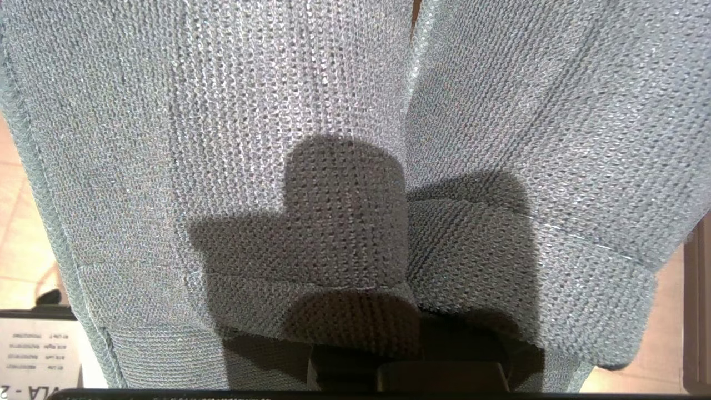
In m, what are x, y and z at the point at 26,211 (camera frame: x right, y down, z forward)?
(-0.591, 0.022, 0.630)

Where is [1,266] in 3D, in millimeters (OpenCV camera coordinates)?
(-614, 116, 611)

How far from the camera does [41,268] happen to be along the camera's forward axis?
610 millimetres

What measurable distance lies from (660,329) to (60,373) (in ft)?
2.70

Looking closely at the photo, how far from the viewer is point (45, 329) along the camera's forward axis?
35.3 cm

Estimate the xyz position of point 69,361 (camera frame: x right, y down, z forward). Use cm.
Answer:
(-28.6, 16.1, 35.0)

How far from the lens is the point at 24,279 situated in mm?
606

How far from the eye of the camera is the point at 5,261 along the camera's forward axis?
612 mm

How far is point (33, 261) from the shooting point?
612mm

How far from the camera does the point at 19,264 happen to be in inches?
24.07

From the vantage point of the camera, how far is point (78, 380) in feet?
1.15

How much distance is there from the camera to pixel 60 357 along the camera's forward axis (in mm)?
350

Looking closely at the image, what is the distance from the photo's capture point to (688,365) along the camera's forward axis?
0.57m
